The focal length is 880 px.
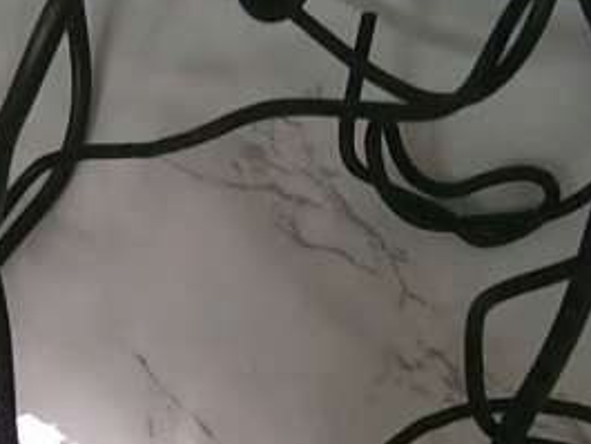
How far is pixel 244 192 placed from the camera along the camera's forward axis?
0.122 metres

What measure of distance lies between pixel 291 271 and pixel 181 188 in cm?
1.9

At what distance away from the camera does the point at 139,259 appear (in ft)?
0.410

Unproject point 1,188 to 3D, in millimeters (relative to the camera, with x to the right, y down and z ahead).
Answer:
(-38, -5, 112)

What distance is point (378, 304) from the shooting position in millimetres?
119

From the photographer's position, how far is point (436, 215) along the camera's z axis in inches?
4.54

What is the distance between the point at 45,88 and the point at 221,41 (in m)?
0.027

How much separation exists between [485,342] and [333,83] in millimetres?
38

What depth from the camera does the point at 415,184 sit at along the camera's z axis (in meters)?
0.116

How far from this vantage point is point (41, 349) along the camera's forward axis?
0.129m

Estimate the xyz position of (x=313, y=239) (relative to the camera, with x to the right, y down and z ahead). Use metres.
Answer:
(0.002, 0.003, 0.120)

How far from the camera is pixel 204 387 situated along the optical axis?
4.88 inches

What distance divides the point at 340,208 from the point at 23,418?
5.8 cm

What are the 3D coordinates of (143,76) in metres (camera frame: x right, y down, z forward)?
(-0.021, -0.020, 0.123)

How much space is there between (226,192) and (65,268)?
0.027 metres

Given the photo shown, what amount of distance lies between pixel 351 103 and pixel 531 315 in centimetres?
3.5

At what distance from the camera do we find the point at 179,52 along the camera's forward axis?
0.401 feet

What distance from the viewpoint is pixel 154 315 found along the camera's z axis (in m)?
0.125
